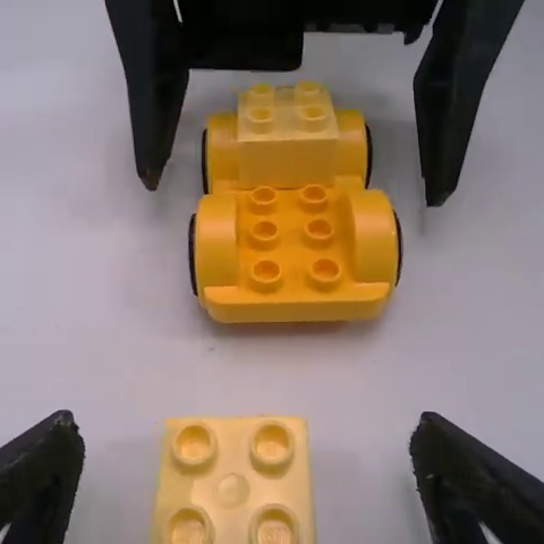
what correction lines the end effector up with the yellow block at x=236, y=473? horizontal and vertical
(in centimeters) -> left 0.2; down 0.4
